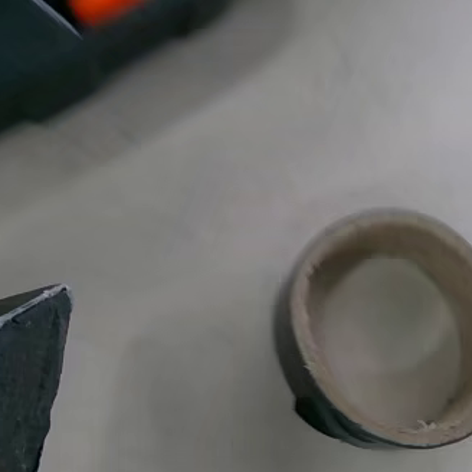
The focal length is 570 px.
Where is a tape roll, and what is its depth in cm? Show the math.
Location: (397, 235)
Edge pixels: (363, 213), (412, 448)
Size in pixels = sqrt((412 - 363)**2 + (448 - 213)**2) = 240 px
Physical size ~ 5.0 cm
Depth = focal length * physical size / size in pixels = 570 * 5.0 / 240 = 11.9 cm
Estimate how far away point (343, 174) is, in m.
0.142
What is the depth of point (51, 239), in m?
0.126
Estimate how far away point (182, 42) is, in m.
0.149
